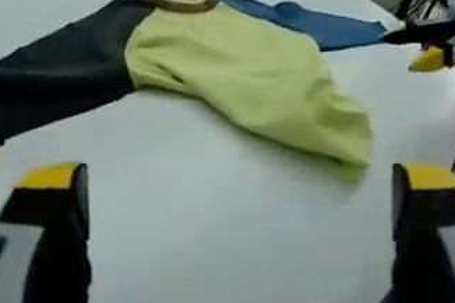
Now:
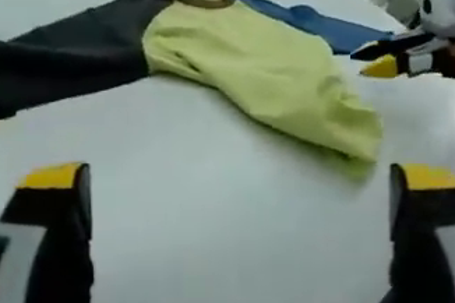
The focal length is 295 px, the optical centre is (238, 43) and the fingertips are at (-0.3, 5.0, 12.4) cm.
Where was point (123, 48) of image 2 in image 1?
[104, 64]
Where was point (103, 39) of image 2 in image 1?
[84, 56]
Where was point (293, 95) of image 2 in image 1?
[280, 100]
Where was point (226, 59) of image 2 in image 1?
[209, 66]
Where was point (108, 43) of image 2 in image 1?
[88, 60]
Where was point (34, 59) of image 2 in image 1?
[15, 84]
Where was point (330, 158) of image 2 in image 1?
[321, 163]
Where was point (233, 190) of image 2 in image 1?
[225, 203]
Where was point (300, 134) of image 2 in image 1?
[290, 141]
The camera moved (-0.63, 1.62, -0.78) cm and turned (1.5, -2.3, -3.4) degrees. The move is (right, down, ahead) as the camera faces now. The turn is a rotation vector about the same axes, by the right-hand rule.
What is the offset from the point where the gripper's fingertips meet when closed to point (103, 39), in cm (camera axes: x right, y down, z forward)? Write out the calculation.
Same point in image 1: (84, 56)
Lens distortion: large, but it mostly cancels out here
Without the rotation = (84, 56) rotated by (-1.5, 2.3, 3.4) degrees = (98, 55)
Disparity in y = 55 - 39 = 16 px
Pixels from centre = 55 - 43 = 12 px
Depth = (focal length * move down - pixels from centre * move ahead) / disparity = (295 * 1.62 - 12 * (-0.78)) / 16 = (477.9 - (-9.36)) / 16 = 487.26 / 16 = 30.5 cm
Right of the camera ~ -15.0 cm
Down from the camera ~ -0.4 cm
From the fingertips = (right, down, depth) - fingertips = (-15.0, -0.4, 30.5) - (-0.3, 5.0, 12.4) = (-14.7, -5.4, 18.1) cm
Would closing now pinch that exact spot? no
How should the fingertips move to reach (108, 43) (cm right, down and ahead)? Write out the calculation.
Same point in image 1: (88, 60)
Lens distortion: large, but it mostly cancels out here
Without the rotation = (88, 60) rotated by (-1.5, 2.3, 3.4) degrees = (101, 59)
Disparity in y = 59 - 43 = 16 px
Pixels from centre = 59 - 43 = 16 px
Depth = (focal length * move down - pixels from centre * move ahead) / disparity = (295 * 1.62 - 16 * (-0.78)) / 16 = (477.9 - (-12.48)) / 16 = 490.38 / 16 = 30.6 cm
Right of the camera ~ -14.5 cm
Down from the camera ~ 0.1 cm
From the fingertips = (right, down, depth) - fingertips = (-14.5, 0.1, 30.6) - (-0.3, 5.0, 12.4) = (-14.2, -4.9, 18.2) cm
Would closing now pinch that exact spot? no
